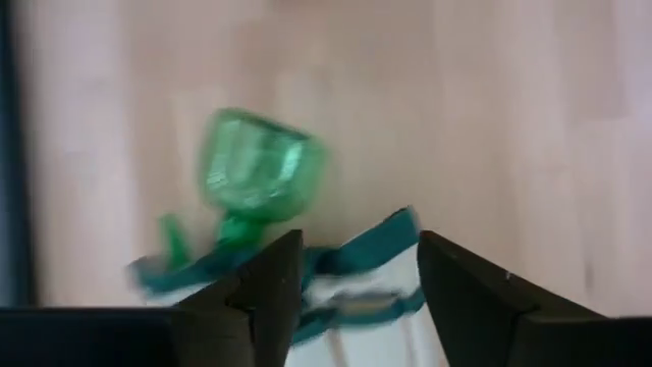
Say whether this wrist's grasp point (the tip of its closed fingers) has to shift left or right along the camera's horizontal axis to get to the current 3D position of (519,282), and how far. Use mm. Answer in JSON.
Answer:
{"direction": "right", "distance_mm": 31}

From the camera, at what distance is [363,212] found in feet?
0.915

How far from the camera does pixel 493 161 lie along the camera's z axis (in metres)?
0.269

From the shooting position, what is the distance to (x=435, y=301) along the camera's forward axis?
0.299 feet

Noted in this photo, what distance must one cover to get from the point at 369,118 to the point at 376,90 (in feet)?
0.082

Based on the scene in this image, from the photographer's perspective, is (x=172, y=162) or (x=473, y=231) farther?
(x=172, y=162)

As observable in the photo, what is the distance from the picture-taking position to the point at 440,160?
0.273 m

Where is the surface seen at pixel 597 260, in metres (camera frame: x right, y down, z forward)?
(0.214, 0.059, 0.260)

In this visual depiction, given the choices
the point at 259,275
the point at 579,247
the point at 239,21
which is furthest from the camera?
the point at 239,21

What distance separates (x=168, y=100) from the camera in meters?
0.297

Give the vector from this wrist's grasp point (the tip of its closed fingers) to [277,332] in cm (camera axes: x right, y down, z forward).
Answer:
(-2.2, 1.4, -3.4)

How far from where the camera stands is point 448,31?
0.274m

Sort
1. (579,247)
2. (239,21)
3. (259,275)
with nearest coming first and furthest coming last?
(259,275)
(579,247)
(239,21)

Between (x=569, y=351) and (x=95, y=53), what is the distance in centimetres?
39.0

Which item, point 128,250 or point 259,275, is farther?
point 128,250

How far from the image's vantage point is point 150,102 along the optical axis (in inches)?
11.78

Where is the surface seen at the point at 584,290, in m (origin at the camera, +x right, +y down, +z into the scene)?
(0.204, 0.082, 0.260)

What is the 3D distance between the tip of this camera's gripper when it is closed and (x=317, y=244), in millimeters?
177

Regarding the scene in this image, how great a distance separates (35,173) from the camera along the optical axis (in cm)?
30.6

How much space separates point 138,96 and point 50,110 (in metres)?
0.089

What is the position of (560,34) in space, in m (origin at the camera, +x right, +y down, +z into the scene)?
(0.188, -0.124, 0.265)

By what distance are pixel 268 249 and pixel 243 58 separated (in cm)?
25.0

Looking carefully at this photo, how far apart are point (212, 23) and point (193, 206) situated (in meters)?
0.165

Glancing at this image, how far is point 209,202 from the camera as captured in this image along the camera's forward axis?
292mm

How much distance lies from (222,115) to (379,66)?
0.470ft

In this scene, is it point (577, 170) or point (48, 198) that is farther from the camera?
point (48, 198)

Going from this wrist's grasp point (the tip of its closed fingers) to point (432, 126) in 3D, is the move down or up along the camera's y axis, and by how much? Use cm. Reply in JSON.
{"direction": "up", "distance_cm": 6.9}
